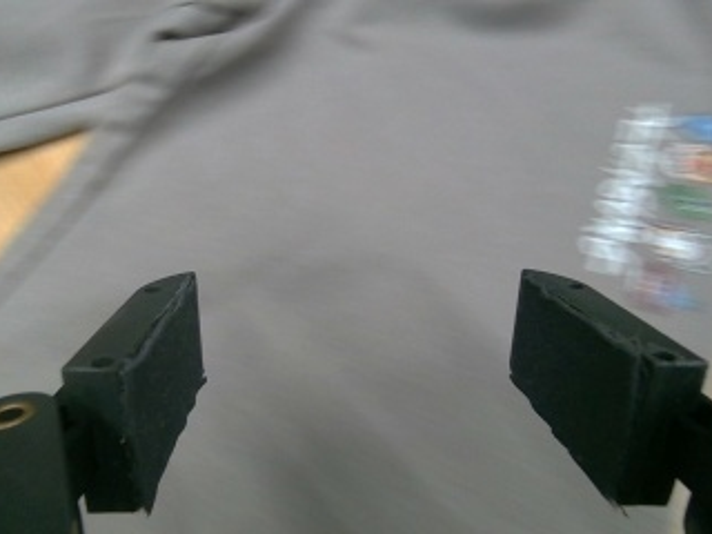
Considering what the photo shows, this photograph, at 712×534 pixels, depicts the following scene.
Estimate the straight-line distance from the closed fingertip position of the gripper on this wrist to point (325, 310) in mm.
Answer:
51

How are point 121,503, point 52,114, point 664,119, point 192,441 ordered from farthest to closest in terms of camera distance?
point 664,119
point 52,114
point 192,441
point 121,503

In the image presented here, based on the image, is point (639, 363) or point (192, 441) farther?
point (192, 441)

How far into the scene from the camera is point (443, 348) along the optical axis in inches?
6.45

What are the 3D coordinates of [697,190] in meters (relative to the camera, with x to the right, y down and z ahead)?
(0.146, -0.033, 0.219)

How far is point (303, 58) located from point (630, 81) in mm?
162

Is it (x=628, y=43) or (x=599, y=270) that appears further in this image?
(x=628, y=43)

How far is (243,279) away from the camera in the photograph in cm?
16.4

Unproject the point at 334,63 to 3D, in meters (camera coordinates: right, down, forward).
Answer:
(-0.010, -0.094, 0.222)

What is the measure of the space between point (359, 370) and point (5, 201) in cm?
14.4

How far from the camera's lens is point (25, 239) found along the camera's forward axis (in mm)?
163

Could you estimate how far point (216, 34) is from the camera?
0.718ft

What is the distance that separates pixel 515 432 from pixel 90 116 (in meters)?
0.194

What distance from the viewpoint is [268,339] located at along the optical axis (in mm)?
154

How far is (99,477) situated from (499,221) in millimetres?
166

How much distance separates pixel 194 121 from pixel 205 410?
118mm

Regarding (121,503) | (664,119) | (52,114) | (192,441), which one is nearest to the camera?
(121,503)

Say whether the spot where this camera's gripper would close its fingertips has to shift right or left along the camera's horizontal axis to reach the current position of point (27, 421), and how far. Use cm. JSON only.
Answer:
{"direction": "left", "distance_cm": 4.1}

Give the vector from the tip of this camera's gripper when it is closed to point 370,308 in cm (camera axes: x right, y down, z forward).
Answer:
(0.5, 0.8, 5.3)

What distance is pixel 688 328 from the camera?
7.25 inches

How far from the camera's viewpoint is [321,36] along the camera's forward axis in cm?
22.9

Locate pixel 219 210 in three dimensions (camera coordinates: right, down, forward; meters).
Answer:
(-0.051, -0.021, 0.178)

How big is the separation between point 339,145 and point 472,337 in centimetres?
9.3

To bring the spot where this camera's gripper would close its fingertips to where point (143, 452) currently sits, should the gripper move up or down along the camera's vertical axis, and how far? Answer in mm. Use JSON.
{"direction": "down", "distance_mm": 20}

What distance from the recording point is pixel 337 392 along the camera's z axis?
0.150 meters

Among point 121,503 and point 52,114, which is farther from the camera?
point 52,114

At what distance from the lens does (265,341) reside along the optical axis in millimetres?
153
